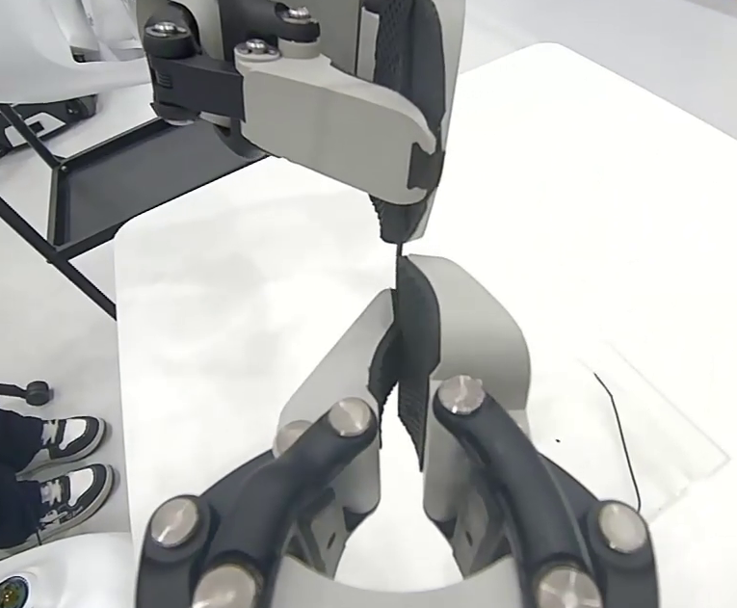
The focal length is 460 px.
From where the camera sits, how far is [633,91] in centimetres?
44.9

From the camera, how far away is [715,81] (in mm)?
1204

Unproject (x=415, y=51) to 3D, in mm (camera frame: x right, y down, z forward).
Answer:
(9, -53, 93)

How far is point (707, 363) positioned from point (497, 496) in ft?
0.978

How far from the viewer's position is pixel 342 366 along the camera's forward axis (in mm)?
98

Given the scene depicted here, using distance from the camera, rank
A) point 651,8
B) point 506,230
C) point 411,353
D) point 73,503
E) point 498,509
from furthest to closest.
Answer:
point 651,8
point 73,503
point 506,230
point 411,353
point 498,509

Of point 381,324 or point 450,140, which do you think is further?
point 450,140

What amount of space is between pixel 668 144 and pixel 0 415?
120.7 centimetres

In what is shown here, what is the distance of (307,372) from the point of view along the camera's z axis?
36.5 centimetres

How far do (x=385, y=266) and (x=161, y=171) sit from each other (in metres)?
0.710

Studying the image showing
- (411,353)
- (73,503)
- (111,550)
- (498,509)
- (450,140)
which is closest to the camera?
(498,509)

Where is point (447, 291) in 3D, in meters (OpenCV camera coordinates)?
(0.017, -0.002, 0.100)

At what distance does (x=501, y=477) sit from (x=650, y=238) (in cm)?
35.4

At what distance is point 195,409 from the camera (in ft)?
1.211

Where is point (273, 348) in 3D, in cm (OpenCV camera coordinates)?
(-7.6, 3.6, 38.4)

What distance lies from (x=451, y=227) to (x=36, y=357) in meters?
1.286

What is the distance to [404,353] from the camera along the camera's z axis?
0.361 ft

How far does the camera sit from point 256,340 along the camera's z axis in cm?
39.2

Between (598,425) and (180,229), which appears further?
(180,229)

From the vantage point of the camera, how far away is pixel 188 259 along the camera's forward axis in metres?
0.463

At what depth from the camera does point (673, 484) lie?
0.260 m

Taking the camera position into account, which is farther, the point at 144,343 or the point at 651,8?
the point at 651,8

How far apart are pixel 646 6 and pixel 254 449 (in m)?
1.994
